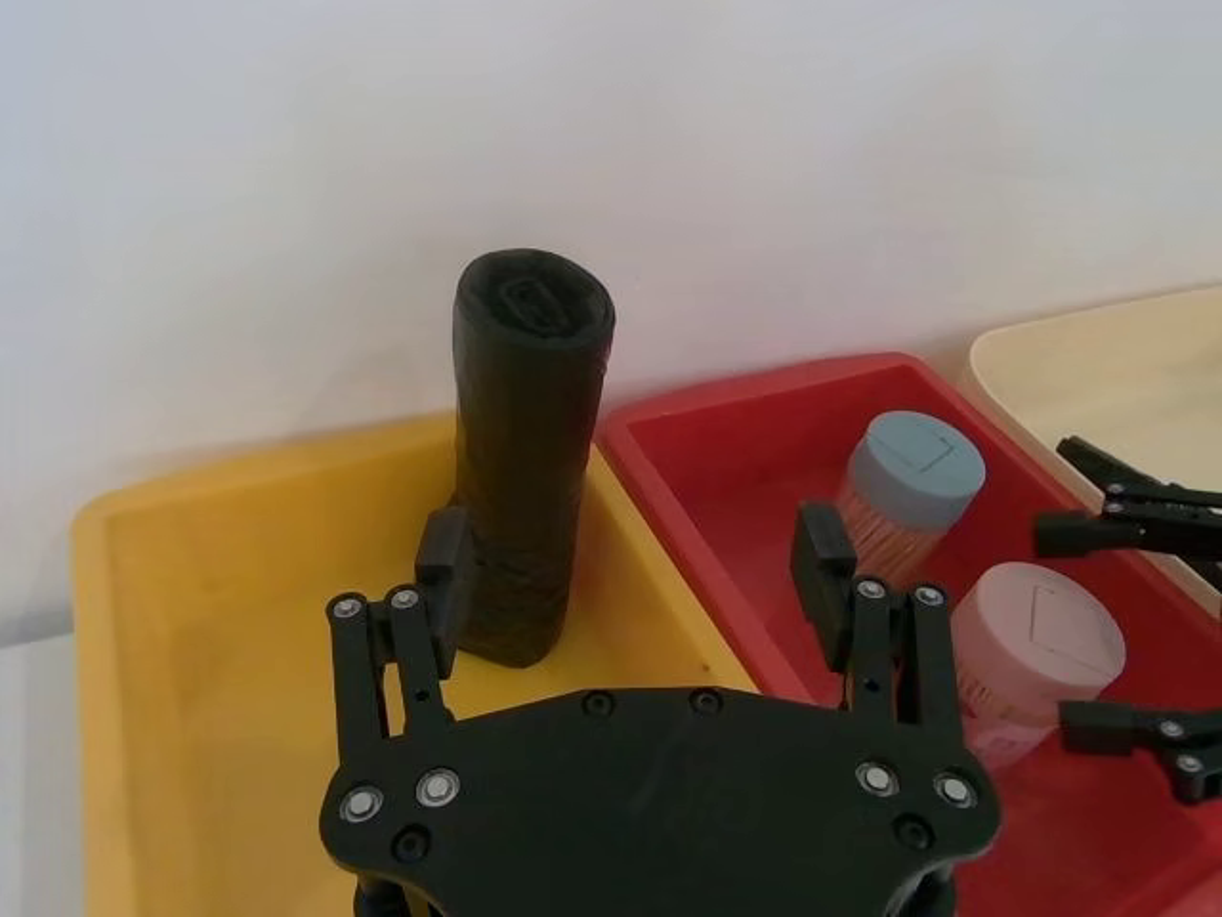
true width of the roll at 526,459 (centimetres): 4
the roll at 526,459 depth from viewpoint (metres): 0.22
